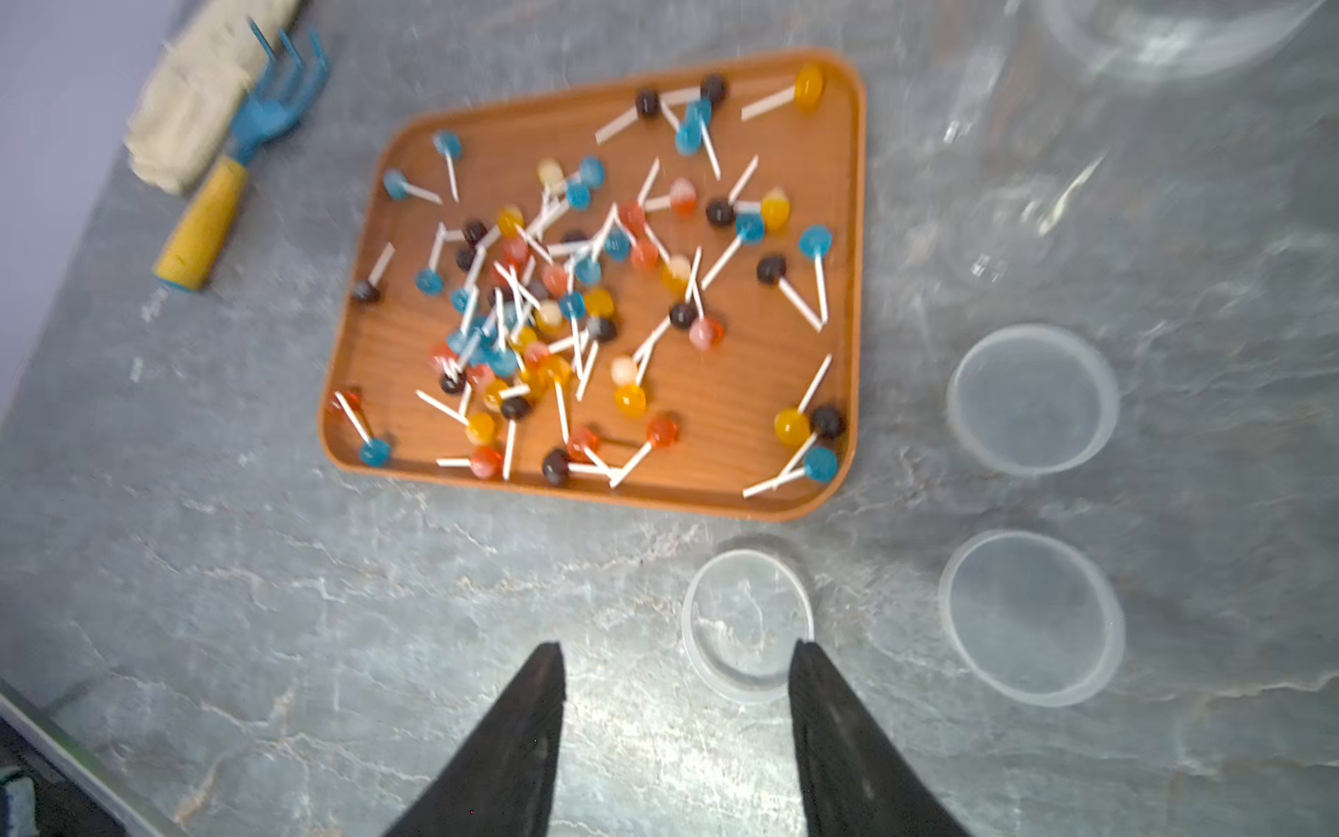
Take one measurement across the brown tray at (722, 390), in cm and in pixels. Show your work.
Real size ≈ 22.7 cm
Edges: (583, 499), (610, 83)
Apparent size = √((610 − 583)² + (499 − 83)²) = 417 px
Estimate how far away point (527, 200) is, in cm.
28.8
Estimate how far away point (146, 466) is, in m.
0.347
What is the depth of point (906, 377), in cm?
20.9
